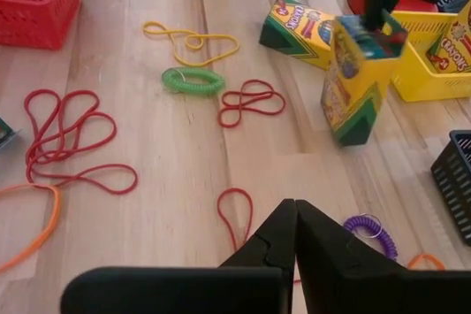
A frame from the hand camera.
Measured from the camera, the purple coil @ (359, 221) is 25.4cm away.
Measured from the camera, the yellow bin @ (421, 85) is 32.6cm away.
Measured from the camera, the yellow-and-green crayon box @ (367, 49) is 22.0cm away.
